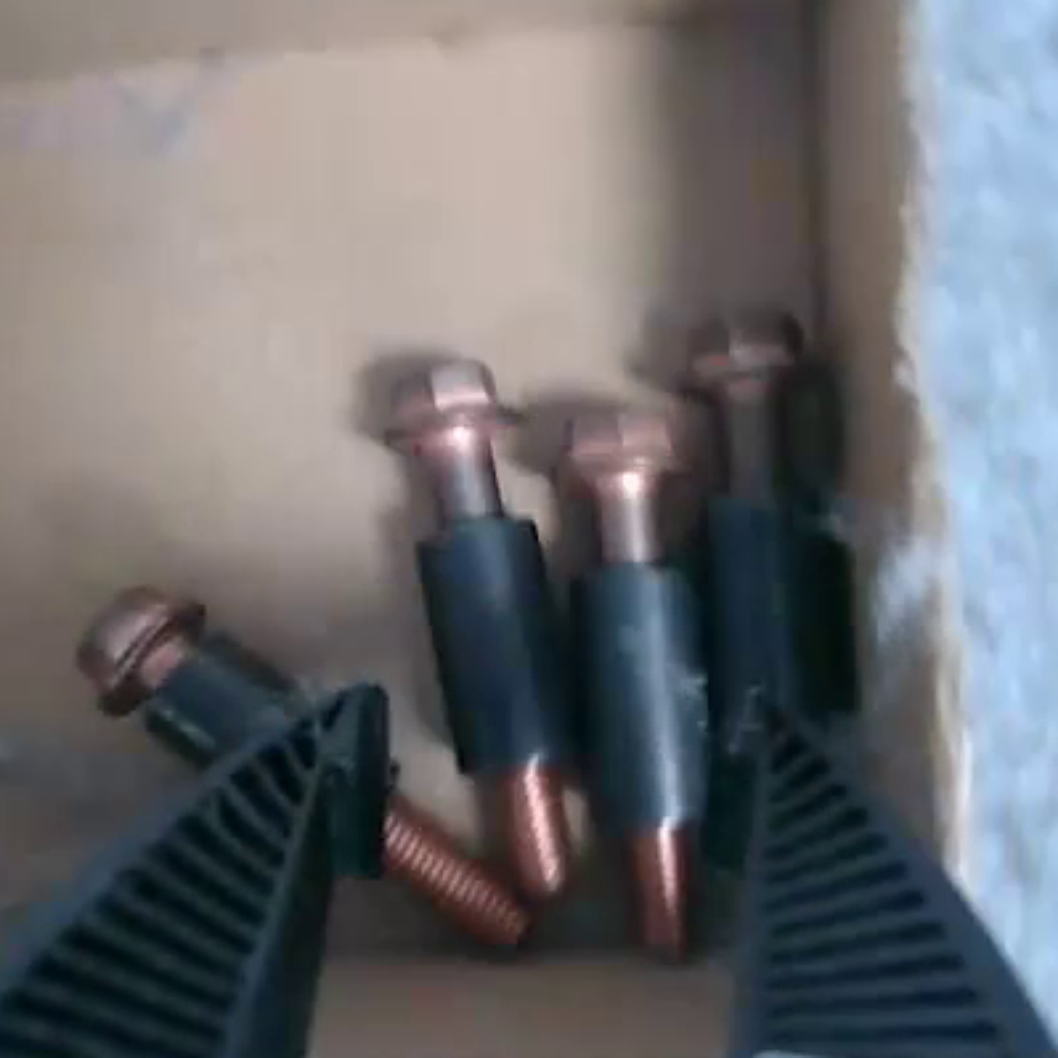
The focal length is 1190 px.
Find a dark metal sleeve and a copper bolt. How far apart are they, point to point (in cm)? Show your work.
Dark metal sleeve: pixel (481, 566), depth ~ 16.6 cm
Copper bolt: pixel (738, 353), depth ~ 16.4 cm
Gap in the image plane ~ 4.6 cm
Depth gap = 16.6 - 16.4 = 0.2 cm
Straight-line distance = sqrt(gap in the image plane**2 + depth gap**2) = sqrt(4.6**2 + 0.2**2) = 4.6 cm
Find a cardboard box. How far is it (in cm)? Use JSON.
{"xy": [78, 173], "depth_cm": 20.2}
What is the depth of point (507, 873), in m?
0.17
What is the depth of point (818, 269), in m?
0.18
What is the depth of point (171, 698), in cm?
16.9
